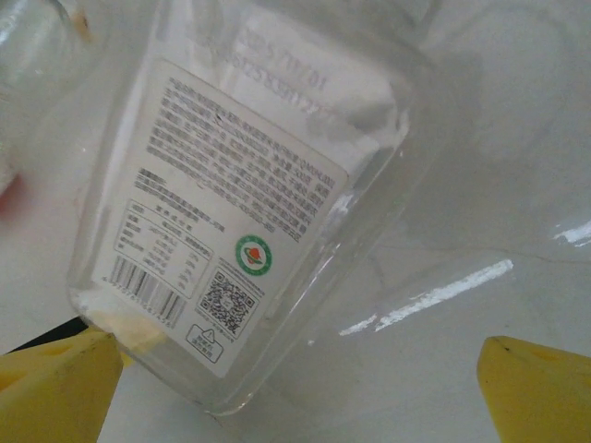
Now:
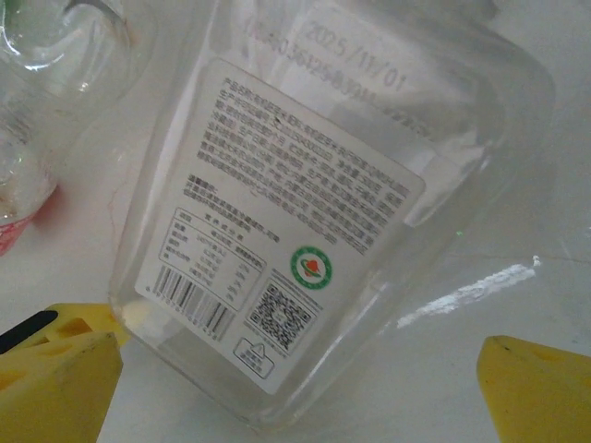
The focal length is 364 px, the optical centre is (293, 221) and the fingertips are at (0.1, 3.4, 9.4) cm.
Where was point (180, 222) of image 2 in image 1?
[133, 214]
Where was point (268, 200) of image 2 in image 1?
[213, 192]
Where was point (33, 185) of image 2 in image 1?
out of view
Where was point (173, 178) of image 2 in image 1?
[125, 171]
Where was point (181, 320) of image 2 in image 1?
[136, 308]
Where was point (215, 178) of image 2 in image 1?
[164, 171]
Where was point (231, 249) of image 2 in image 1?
[181, 239]
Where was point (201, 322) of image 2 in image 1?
[155, 310]
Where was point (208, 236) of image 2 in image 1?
[159, 227]
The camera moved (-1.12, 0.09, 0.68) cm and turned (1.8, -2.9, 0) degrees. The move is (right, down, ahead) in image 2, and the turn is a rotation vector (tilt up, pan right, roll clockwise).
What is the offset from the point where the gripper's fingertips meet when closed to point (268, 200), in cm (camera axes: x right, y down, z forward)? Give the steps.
Match in image 1: (213, 192)
Lens distortion: small
Corrected for the turn = (213, 192) rotated by (-1.8, 2.9, 0) degrees = (232, 204)
Parallax in x = 232 - 268 = -36 px
Pixels from centre = 232 - 293 = -61 px
Depth = (focal length * move right - pixels from centre * move ahead) / parallax = (364 * (-1.12) - (-61) * 0.68) / (-36) = (-407.68 - (-41.48)) / (-36) = -366.2 / (-36) = 10.2 cm
Right of the camera = (x - centre x) * depth / focal length = (268 - 293) * 10.2 / 364 = -0.7 cm
Down from the camera = (y - centre y) * depth / focal length = (200 - 221) * 10.2 / 364 = -0.6 cm
Offset = (right, down, depth) - fingertips = (-0.7, -0.6, 10.2) - (0.1, 3.4, 9.4) = (-0.8, -4.0, 0.8) cm
Between the fingers? no
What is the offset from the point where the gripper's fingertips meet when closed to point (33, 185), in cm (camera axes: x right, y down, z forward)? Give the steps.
Match in image 1: out of view, so can't triangulate
Estimated depth ~ 18.9 cm
Right of the camera ~ -13.7 cm
Down from the camera ~ -1.9 cm
Offset = (right, down, depth) - fingertips = (-13.7, -1.9, 18.9) - (0.1, 3.4, 9.4) = (-13.8, -5.3, 9.5) cm
Between the fingers? no
